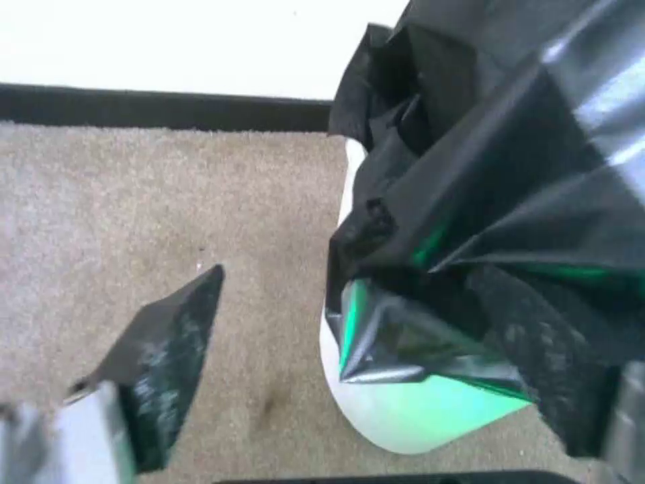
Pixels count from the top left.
Input: checking depth order, point (319, 97) or point (234, 36) nearer the camera?
Output: point (234, 36)
Input: Quick one: depth of point (174, 101)?
Output: 0.535 metres
Input: What's the distance to point (240, 52) from the camera position?
Output: 0.518 metres
Input: Looking at this photo, what's the depth of point (151, 93)?
Output: 0.526 metres
Input: What is the distance between the camera and point (313, 70)?
Output: 0.560 metres
